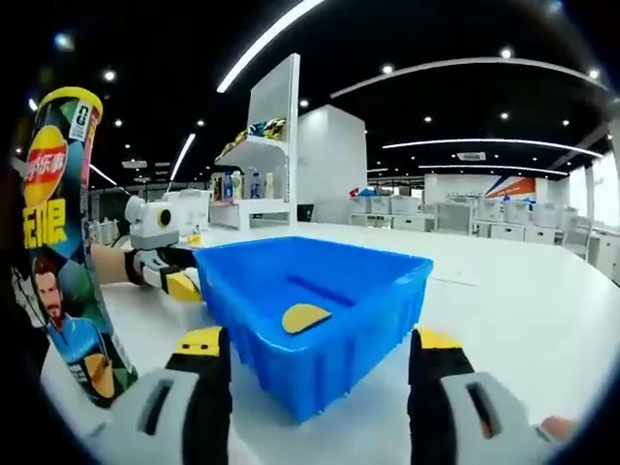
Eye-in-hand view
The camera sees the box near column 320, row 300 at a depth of 25.7cm.
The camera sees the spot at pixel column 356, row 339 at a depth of 9.6cm.
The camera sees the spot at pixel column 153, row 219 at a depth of 20.5cm.
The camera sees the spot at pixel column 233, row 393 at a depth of 10.1cm.
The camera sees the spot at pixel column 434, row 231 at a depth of 204.8cm.
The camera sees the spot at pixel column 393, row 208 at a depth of 247.5cm.
